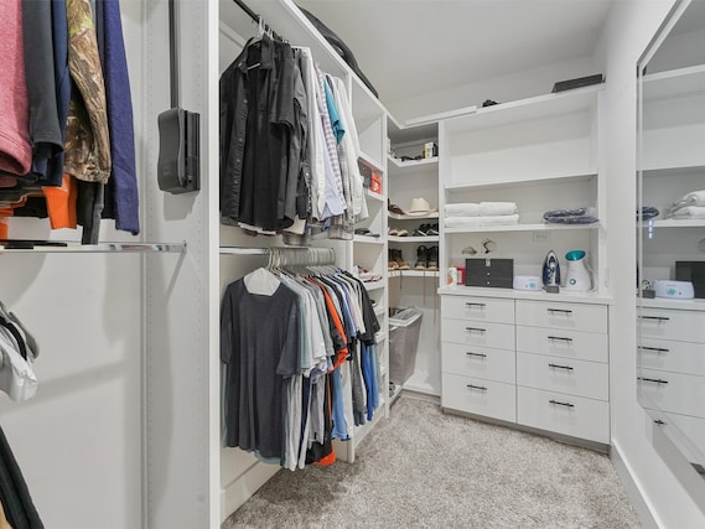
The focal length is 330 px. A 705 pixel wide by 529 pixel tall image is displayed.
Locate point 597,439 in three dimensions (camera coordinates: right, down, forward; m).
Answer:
(1.47, 1.05, 2.05)

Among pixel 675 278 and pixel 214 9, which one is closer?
pixel 214 9

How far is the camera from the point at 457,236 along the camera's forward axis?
2.88 m

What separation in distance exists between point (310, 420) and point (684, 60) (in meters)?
1.87

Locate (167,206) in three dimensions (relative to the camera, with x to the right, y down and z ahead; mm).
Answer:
(-612, -192, 1069)

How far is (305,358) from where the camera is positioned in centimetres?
124

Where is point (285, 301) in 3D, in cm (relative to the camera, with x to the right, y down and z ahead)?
(-27, 15, 129)

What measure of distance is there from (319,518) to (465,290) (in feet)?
5.51

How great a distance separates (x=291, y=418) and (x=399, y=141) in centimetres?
260

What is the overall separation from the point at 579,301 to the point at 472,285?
2.20ft

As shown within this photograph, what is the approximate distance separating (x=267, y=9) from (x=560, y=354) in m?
2.50

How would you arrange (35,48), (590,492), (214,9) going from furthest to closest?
1. (590,492)
2. (214,9)
3. (35,48)

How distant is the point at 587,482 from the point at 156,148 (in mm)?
2529

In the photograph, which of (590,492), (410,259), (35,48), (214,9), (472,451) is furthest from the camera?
(410,259)

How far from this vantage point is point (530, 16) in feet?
6.81

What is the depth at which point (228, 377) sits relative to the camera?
52.3 inches

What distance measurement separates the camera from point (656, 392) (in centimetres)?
137

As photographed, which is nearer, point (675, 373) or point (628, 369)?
point (675, 373)

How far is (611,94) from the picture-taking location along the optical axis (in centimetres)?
199

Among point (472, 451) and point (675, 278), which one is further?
point (472, 451)

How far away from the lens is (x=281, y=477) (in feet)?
5.81

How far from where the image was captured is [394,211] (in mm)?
2789

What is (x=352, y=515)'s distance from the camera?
4.95ft
